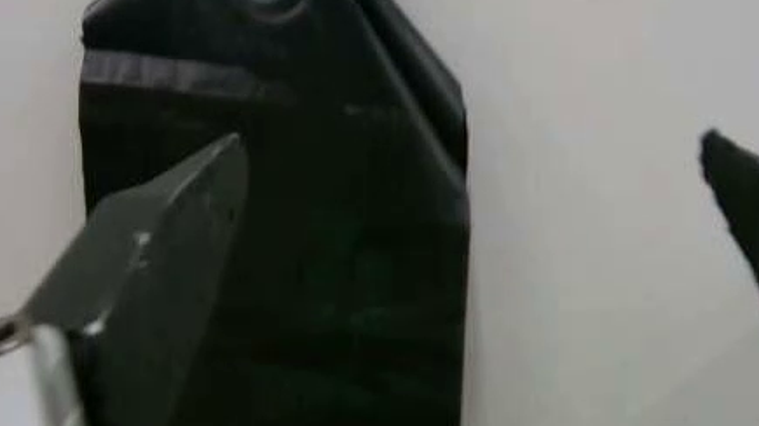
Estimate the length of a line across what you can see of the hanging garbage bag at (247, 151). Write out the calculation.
Real size ≈ 29.8 cm
Endpoints: (82, 151), (466, 151)
Apparent size = 466 - 82 = 384 px
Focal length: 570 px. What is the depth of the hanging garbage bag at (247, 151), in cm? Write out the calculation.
Depth = focal length × real size / apparent size = 570 × 29.8 / 384 = 44.2 cm
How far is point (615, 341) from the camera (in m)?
0.481
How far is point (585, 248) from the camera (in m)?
0.468
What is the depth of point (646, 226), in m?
0.461
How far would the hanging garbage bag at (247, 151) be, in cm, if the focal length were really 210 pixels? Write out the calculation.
Depth = focal length × real size / apparent size = 210 × 29.8 / 384 = 16.3 cm
